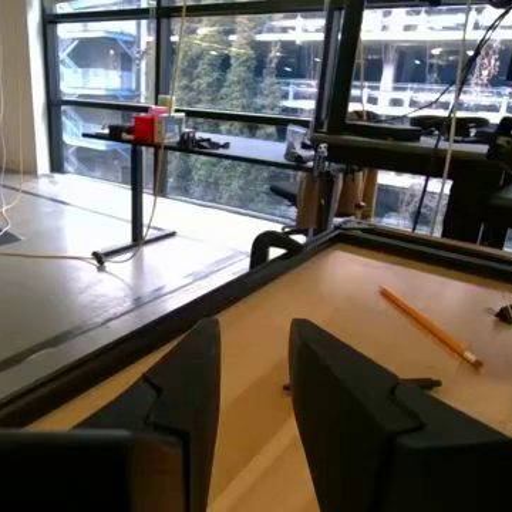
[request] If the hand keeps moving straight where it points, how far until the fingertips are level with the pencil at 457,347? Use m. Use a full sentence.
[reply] The pencil at 457,347 lies ahead of the gripper tips, along the gripper axis, by 0.320 m.
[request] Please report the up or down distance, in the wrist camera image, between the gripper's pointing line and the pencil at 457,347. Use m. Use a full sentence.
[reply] To bring the jaws onto the pencil at 457,347 vertically in the wrist view, the gripper should travel 0.191 m down.
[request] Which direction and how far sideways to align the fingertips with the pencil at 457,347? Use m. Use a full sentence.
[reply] The lateral offset of the pencil at 457,347 from the gripper fingertips is 0.248 m to the right.
